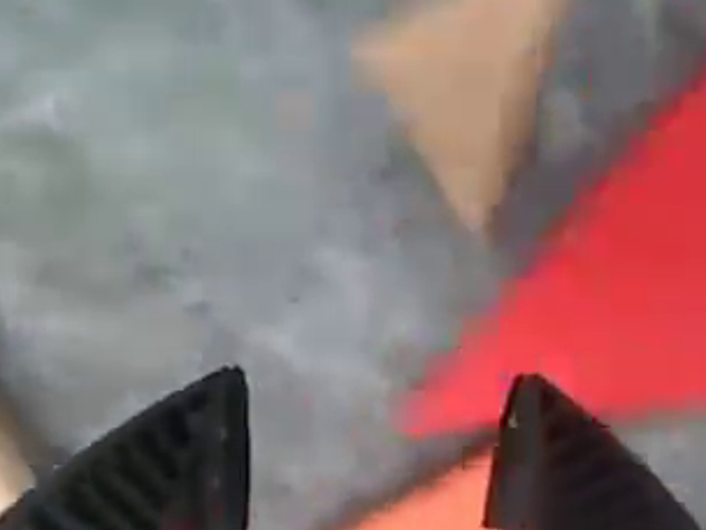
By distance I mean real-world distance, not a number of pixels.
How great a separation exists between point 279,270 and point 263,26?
0.123 ft

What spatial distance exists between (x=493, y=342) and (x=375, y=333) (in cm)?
1.9

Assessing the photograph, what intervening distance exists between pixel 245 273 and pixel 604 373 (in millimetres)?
59

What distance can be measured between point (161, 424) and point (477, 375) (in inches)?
2.61

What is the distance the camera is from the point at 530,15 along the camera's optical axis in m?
0.150

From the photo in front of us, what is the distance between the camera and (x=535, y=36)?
0.502 ft

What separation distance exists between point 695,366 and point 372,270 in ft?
0.173

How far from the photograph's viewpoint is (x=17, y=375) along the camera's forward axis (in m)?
0.168

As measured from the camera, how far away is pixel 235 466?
0.394 ft

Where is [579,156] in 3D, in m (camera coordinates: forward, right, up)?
(0.161, 0.034, 0.016)

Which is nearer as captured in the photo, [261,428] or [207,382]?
[207,382]

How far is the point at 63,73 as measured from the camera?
156 mm

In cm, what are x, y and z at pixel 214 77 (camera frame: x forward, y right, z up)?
(15.7, -2.1, 2.8)

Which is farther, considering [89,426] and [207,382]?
[89,426]

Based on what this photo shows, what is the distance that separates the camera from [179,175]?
0.161m

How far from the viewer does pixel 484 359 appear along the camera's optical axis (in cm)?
16.9

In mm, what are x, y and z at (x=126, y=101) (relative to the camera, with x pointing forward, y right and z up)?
(157, -34, 25)

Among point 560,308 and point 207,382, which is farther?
point 560,308

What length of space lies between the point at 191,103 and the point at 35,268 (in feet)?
0.119

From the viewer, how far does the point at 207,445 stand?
11.6 cm

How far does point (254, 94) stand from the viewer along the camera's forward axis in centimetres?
15.8
